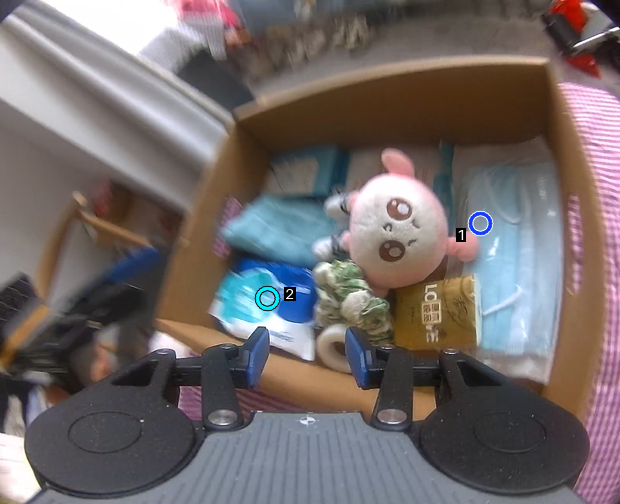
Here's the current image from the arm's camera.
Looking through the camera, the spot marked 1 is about 23 cm away.
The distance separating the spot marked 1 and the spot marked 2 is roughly 23 cm.
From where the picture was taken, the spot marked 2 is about 31 cm away.
